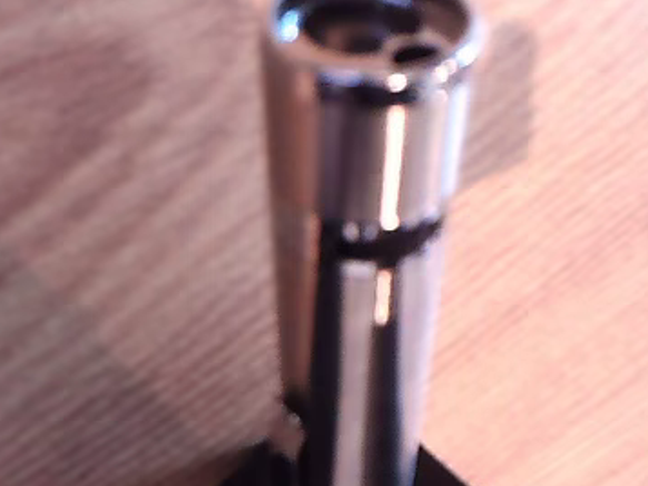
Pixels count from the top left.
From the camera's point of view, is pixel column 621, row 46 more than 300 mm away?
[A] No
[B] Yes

[A] No

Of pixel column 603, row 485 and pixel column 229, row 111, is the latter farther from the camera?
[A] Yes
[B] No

[B] No

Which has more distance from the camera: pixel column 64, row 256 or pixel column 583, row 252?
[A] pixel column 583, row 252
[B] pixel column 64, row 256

[A] pixel column 583, row 252

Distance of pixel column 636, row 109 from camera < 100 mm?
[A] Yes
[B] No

[B] No

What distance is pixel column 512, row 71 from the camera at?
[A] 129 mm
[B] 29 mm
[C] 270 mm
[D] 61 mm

[A] 129 mm

